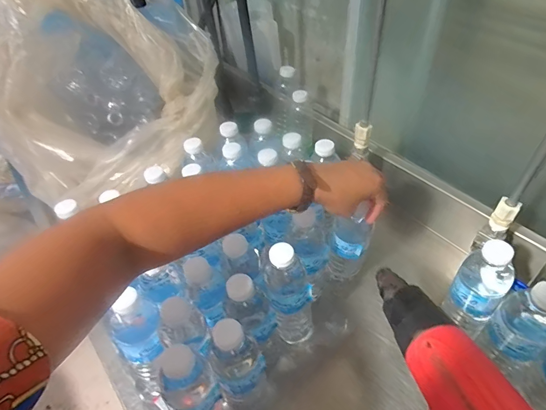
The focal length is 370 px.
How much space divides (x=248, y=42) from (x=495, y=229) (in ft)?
1.93

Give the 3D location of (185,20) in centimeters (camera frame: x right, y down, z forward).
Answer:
(-16.7, -35.0, 70.2)

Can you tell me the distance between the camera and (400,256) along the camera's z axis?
2.228 feet

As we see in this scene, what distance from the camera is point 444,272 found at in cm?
64.0

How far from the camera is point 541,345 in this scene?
1.372ft

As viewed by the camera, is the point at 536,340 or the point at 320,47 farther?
the point at 320,47

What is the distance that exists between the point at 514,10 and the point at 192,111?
0.65 meters

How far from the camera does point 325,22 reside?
0.87 meters

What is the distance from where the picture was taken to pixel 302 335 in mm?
593

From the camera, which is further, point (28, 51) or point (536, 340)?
point (28, 51)

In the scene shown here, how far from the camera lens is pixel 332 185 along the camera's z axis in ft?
1.34

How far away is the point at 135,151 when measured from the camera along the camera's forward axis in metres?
0.70

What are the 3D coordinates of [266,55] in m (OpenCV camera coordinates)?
(-0.015, -0.366, 0.905)

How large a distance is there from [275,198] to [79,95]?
654 millimetres

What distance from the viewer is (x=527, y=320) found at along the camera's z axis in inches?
16.75

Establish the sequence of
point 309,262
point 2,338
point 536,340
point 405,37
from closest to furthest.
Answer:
point 2,338
point 536,340
point 309,262
point 405,37

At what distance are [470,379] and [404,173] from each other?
1.617 ft

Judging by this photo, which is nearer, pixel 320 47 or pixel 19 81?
pixel 19 81

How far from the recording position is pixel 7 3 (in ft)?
2.23

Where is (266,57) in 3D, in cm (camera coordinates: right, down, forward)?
(-1.7, -36.3, 90.7)

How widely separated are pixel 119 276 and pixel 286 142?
0.38m

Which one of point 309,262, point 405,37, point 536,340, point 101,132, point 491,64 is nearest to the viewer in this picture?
point 536,340
